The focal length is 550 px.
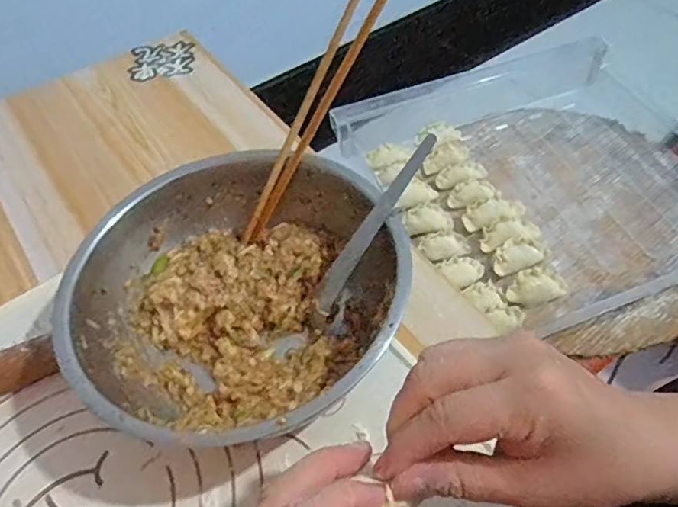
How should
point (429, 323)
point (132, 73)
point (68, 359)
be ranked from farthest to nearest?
point (132, 73), point (429, 323), point (68, 359)

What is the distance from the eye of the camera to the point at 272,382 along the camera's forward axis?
39.1 cm

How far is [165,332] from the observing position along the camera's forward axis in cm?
42.6

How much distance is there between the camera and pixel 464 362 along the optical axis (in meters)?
0.226

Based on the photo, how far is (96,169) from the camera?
0.565 meters

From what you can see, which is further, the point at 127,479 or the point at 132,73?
the point at 132,73

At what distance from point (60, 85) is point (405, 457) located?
2.085 feet

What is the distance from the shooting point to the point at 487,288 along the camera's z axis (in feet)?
1.720

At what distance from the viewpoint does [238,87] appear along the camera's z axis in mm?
637

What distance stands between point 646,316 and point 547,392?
0.379 metres

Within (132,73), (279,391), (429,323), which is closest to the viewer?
(279,391)

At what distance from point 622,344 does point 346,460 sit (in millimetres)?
374

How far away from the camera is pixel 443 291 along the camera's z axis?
443 millimetres

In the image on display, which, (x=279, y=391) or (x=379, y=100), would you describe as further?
(x=379, y=100)

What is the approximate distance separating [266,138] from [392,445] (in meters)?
0.413

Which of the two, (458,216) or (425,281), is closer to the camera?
(425,281)

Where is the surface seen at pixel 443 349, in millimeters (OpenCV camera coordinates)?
(47, 43, 240)

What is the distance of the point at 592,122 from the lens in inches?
27.53

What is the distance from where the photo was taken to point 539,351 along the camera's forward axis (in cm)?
21.6

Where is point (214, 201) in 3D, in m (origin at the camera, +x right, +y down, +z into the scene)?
(-0.102, -0.042, 0.460)

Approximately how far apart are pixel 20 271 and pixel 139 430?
26.1 cm

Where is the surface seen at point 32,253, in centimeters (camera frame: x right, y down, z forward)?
(-27.2, 0.0, 51.4)

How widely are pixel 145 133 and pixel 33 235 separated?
154mm
